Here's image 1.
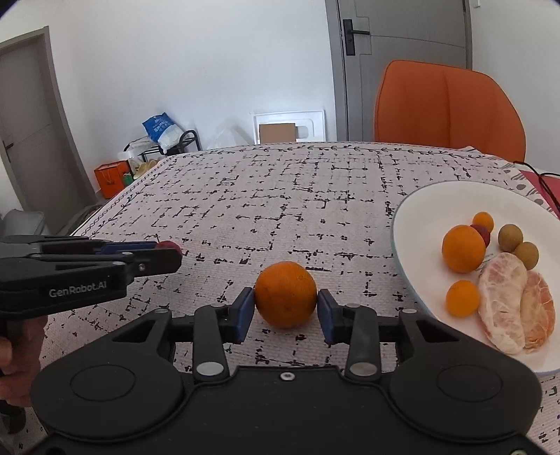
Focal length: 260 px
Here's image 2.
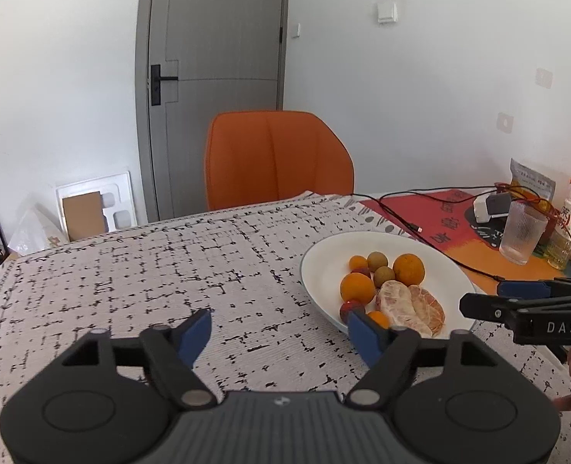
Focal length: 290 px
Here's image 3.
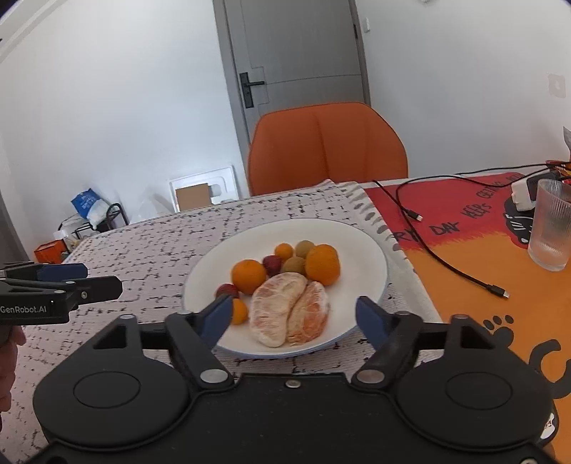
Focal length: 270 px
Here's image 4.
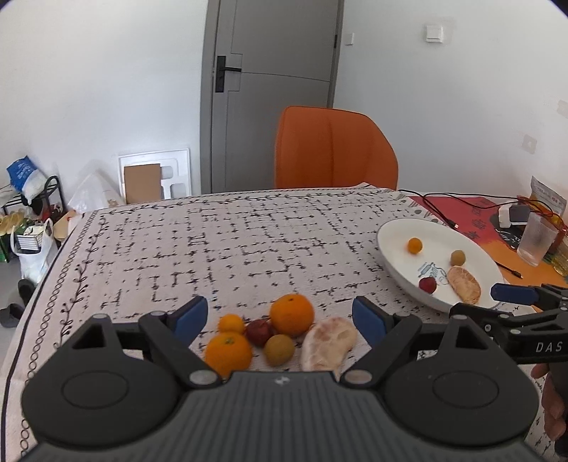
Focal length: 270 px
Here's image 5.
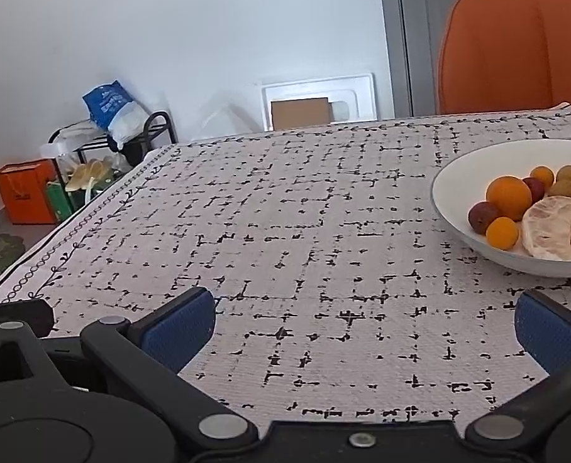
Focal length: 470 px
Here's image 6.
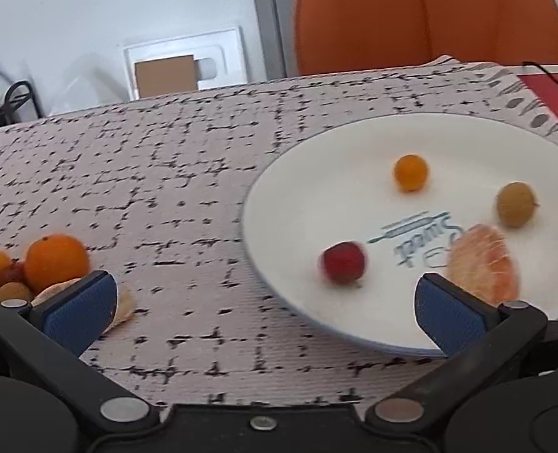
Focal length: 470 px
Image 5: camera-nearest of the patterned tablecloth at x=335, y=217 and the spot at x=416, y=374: the spot at x=416, y=374
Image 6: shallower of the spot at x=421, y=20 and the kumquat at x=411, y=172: the kumquat at x=411, y=172
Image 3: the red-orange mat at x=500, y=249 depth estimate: 28.3 cm
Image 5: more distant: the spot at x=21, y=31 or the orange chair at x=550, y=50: the spot at x=21, y=31
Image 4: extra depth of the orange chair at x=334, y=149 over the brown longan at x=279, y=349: 63.4 cm
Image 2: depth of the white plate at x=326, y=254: 34.5 cm
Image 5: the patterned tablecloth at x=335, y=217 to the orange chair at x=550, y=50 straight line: 66.7 cm
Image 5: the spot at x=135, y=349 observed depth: 8.3 cm
